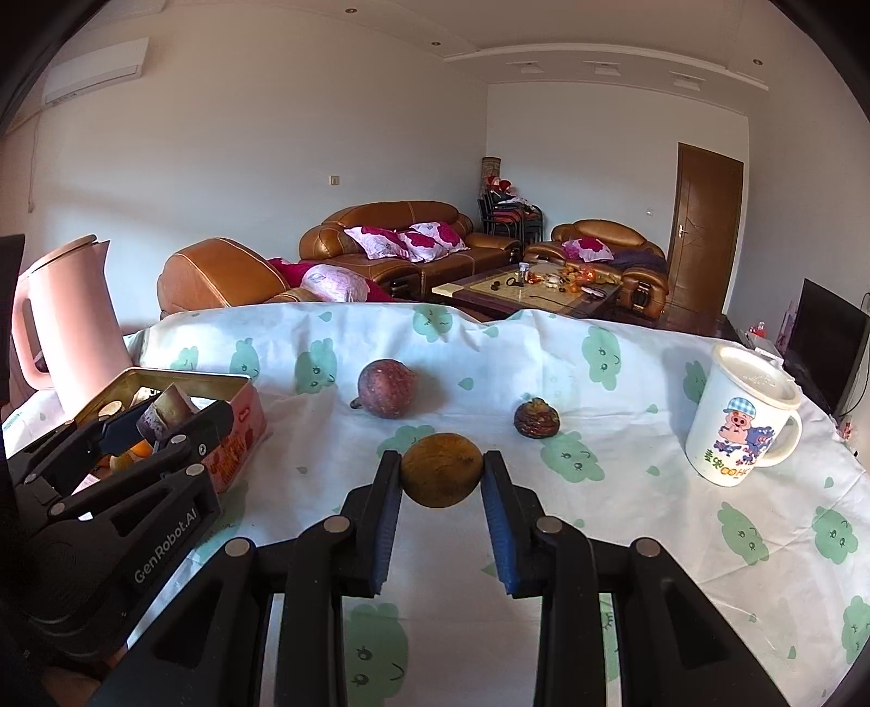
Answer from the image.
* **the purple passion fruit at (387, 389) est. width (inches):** 1.9
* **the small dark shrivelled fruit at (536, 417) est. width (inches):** 1.5
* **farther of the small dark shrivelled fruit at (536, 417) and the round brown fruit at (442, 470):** small dark shrivelled fruit
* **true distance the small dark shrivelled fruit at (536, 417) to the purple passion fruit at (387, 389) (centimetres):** 12.0
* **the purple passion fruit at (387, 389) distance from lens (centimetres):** 26.2
